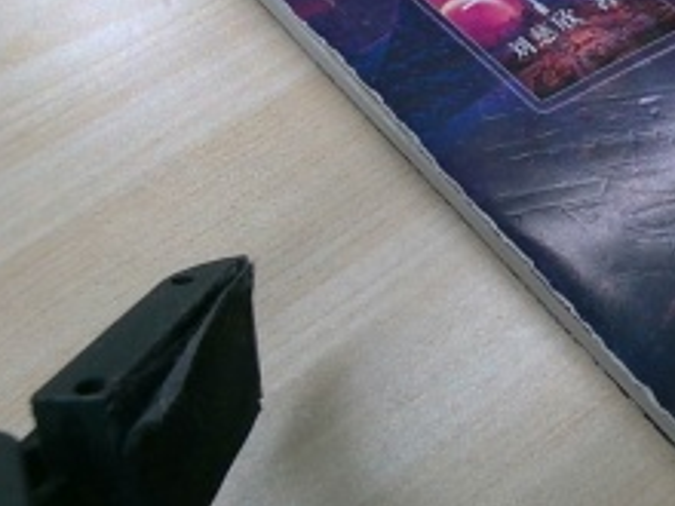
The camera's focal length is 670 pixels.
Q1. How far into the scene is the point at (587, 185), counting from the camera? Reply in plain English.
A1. The point at (587, 185) is at a depth of 11.6 cm.

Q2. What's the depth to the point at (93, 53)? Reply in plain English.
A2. The photo places the point at (93, 53) at a depth of 16.6 cm.

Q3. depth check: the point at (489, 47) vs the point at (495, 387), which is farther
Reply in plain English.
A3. Seen from the camera, of the point at (489, 47) and the point at (495, 387) the further one is the point at (489, 47).

